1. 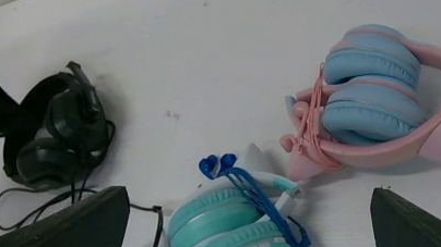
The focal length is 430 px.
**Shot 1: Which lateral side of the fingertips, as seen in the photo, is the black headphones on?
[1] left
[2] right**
1

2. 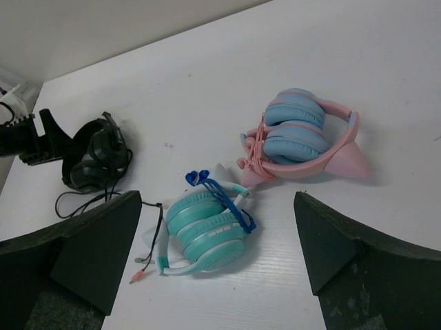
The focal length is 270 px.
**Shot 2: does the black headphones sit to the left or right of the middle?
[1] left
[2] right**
1

